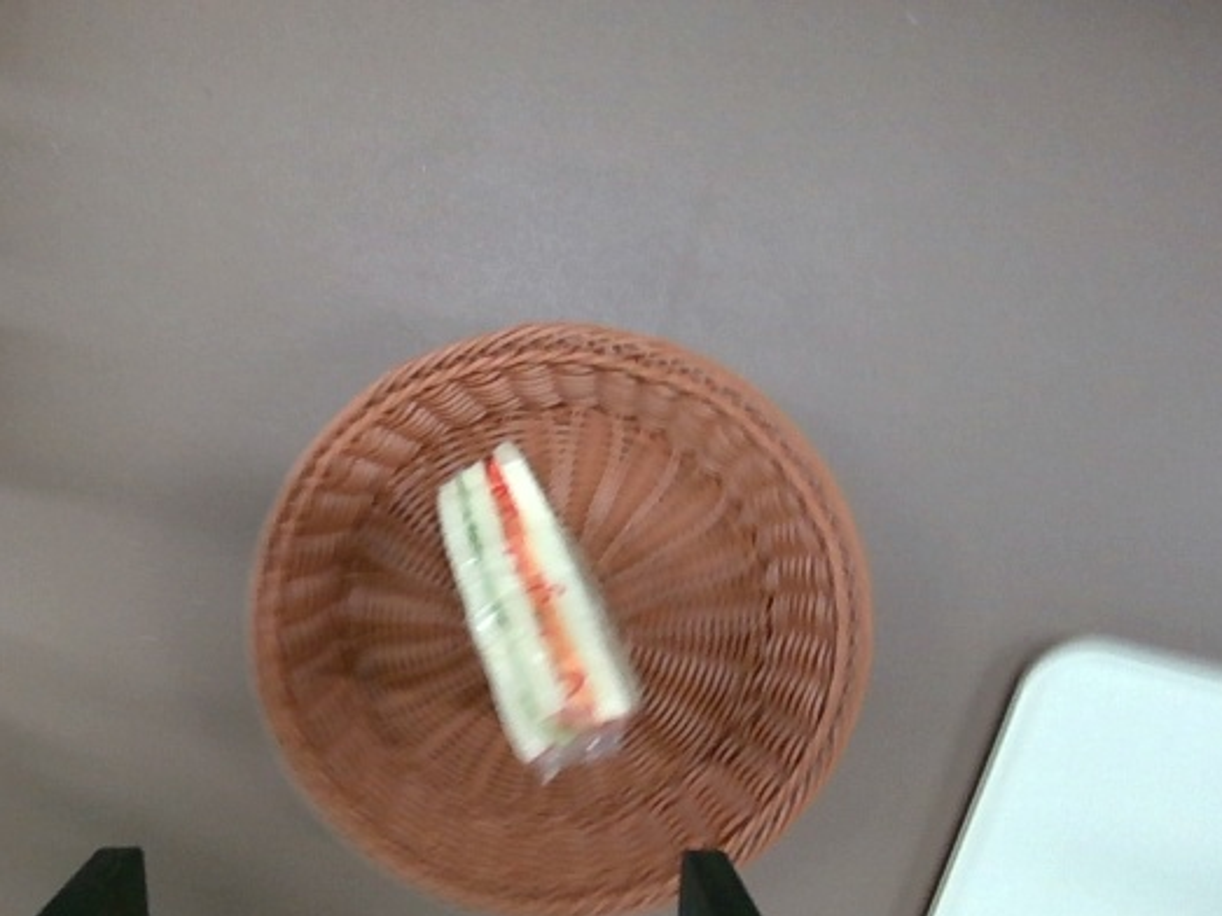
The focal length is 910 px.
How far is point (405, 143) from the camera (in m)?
0.441
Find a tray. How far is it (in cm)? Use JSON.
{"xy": [1101, 868], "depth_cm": 49.4}
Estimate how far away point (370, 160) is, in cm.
44.3
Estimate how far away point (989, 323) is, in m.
0.442
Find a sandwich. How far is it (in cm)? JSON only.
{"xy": [536, 615], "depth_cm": 38.1}
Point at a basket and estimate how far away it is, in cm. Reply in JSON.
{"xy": [321, 587], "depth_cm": 46.1}
